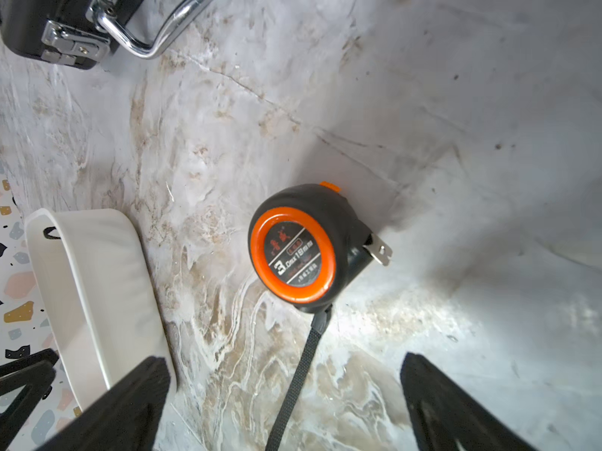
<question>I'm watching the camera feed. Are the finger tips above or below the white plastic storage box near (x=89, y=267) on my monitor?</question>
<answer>below</answer>
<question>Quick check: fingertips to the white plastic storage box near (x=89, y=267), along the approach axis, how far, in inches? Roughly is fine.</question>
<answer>5 inches</answer>
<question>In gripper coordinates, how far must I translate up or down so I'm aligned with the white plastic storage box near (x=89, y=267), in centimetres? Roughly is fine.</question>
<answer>4 centimetres down</answer>
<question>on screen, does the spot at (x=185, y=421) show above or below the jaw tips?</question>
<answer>below</answer>
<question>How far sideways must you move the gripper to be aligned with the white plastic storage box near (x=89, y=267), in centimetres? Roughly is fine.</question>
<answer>17 centimetres left</answer>
